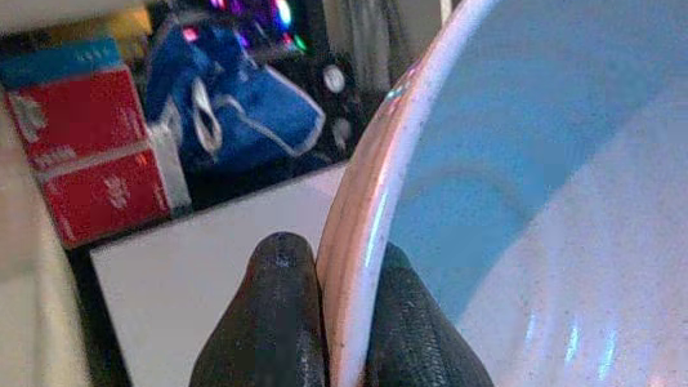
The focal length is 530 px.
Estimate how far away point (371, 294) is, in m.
0.067
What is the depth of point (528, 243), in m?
0.151
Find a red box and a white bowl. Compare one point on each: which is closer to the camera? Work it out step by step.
Red box: at (99, 199), depth ≈ 73.4 cm
White bowl: at (521, 163), depth ≈ 14.2 cm
Depths: 14.2 < 73.4
Closer: white bowl
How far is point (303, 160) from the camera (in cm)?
92.6
